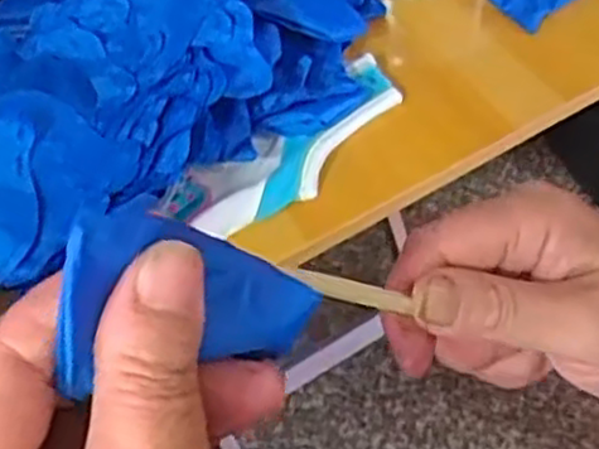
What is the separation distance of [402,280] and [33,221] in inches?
11.16

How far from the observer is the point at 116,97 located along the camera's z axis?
52.5cm

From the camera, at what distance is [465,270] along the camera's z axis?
0.897ft

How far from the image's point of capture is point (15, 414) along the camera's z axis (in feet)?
0.58

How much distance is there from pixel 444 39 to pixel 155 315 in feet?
1.58

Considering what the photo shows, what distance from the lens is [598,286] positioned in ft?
0.86

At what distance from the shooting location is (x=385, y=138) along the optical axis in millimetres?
592

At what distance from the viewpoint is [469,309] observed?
26.5 centimetres

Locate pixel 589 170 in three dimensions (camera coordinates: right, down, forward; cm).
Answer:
(36.5, -6.9, 103.1)

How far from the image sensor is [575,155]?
1.02 m

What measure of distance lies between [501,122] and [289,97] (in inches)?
5.83

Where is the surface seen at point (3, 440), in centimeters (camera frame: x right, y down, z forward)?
(-5.6, 4.0, 17.5)

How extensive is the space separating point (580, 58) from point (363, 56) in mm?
168

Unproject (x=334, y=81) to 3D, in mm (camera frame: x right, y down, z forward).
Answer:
(25, -99, 569)

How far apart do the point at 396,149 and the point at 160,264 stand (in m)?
0.42

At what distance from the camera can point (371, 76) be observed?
0.58 metres

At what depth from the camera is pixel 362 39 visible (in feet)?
1.98
